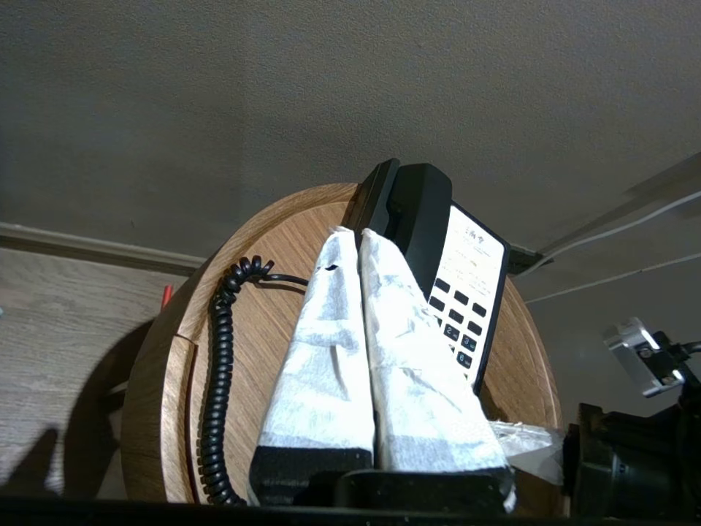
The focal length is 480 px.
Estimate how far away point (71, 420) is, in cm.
80.6
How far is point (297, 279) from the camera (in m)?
0.377
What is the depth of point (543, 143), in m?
0.548
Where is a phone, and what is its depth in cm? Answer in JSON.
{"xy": [455, 253], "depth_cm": 40.8}
